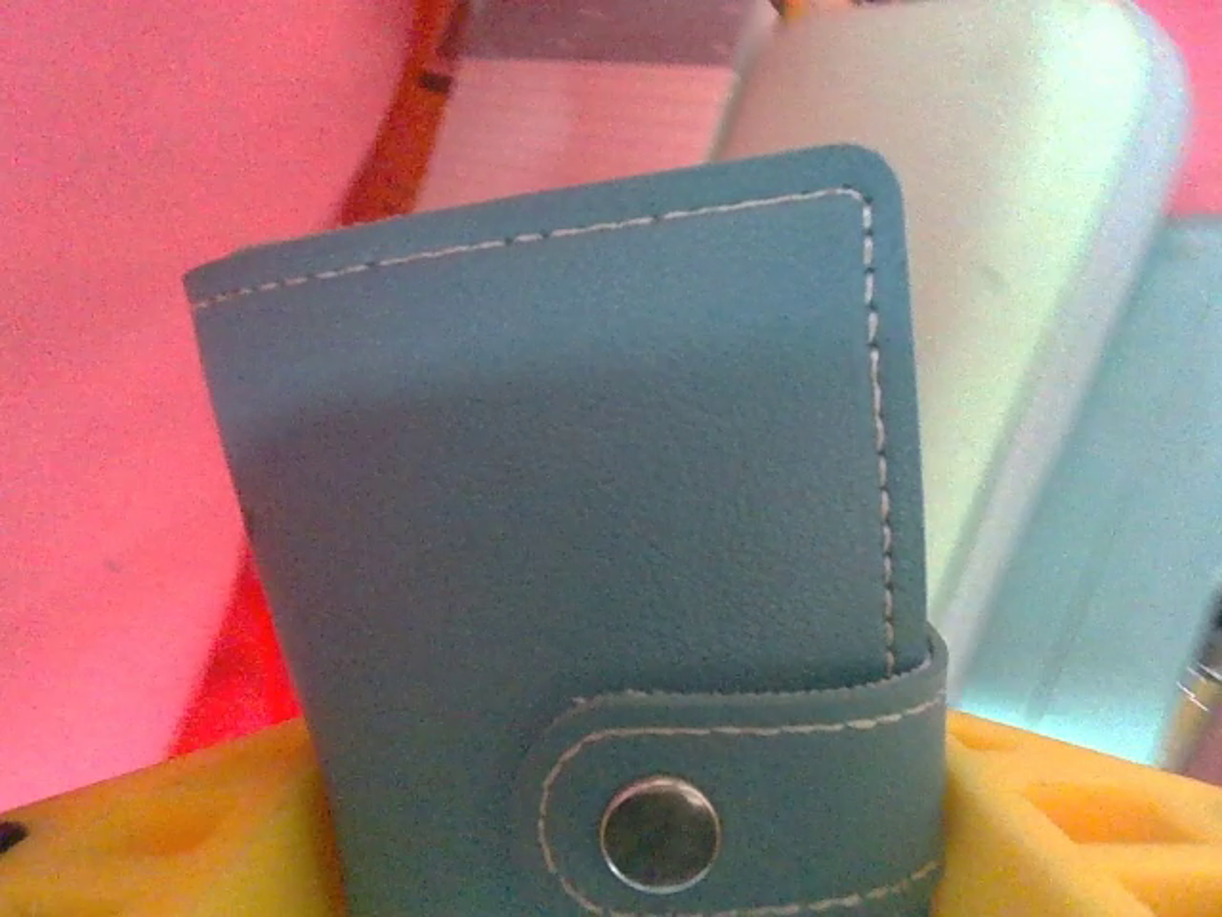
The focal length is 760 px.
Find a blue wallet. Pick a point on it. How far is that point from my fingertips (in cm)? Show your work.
Where the fingertips would meet: at (627, 745), depth ~ 9.3 cm
Blue wallet: at (575, 459), depth ~ 5.9 cm
Forward = object depth - fingertip depth = 5.9 - 9.3 = -3.4 cm
Right of the fingertips ~ -0.5 cm
Down from the fingertips ~ -3.5 cm
Distance = sqrt(forward**2 + right**2 + down**2) = sqrt((-3.4)**2 + (-0.5)**2 + (-3.5)**2) = 4.9 cm
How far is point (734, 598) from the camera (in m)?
0.06
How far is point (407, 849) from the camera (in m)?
0.07
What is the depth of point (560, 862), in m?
0.06
